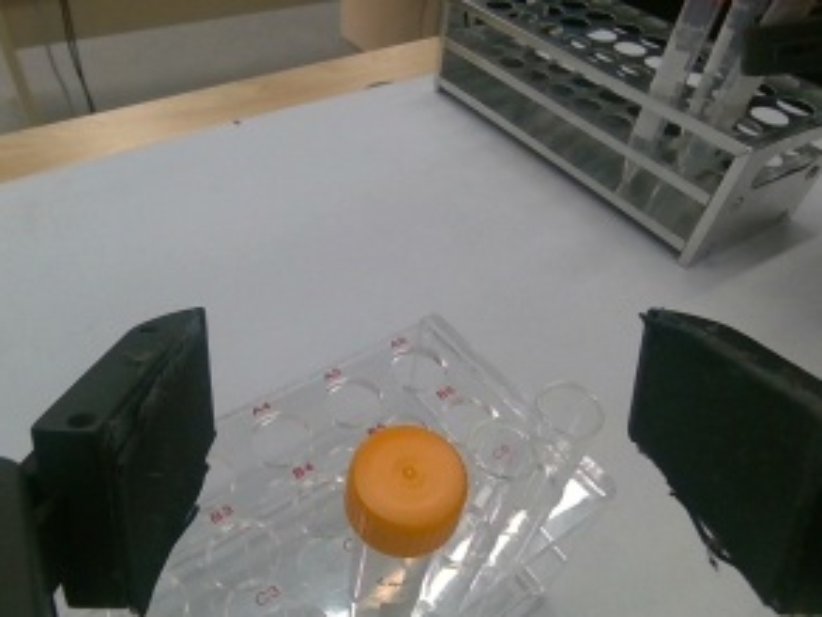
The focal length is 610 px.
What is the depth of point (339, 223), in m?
0.354
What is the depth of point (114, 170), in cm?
38.2
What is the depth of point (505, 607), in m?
0.205
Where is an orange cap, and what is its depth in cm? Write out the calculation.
Position in the image: (406, 477)
Edges: (384, 553), (424, 433)
Span in pixels = sqrt((424 - 384)**2 + (553 - 433)**2) = 126 px
True span ~ 2.2 cm
Distance from the camera = focal length * true span / span in pixels = 610 * 2.2 / 126 = 10.7 cm
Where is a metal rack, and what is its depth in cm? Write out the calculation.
Position in the image: (561, 60)
Edges: (446, 45), (801, 197)
Span in pixels = sqrt((801 - 446)**2 + (197 - 45)**2) = 386 px
True span ~ 24.9 cm
Distance from the camera = focal length * true span / span in pixels = 610 * 24.9 / 386 = 39.3 cm
